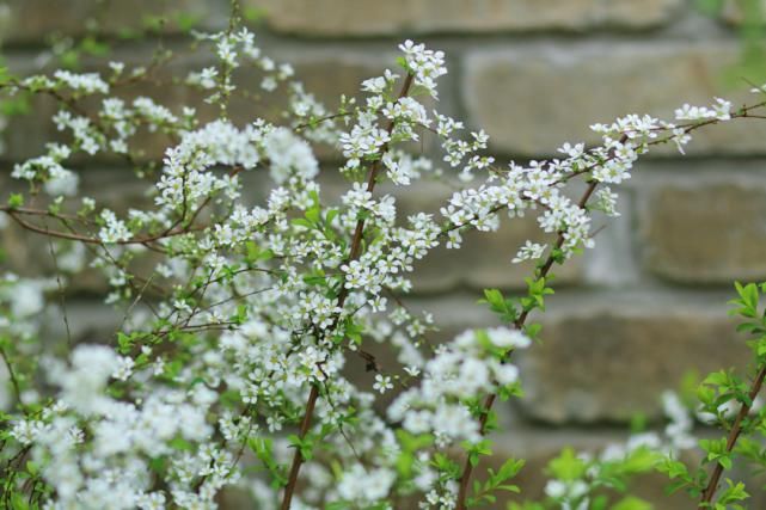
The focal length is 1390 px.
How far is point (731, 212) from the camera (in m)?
1.223
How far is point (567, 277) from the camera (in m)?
1.225
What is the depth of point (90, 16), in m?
1.255
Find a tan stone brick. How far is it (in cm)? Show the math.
Pixel: (624, 355)
Edges: (524, 381), (731, 324)
Size in pixels = √((731 − 524)² + (381 − 324)²) = 215 px
True size ≈ 19.0 cm
Distance = focal length × true size ÷ size in pixels = 1390 × 19.0 ÷ 215 = 122.8 cm
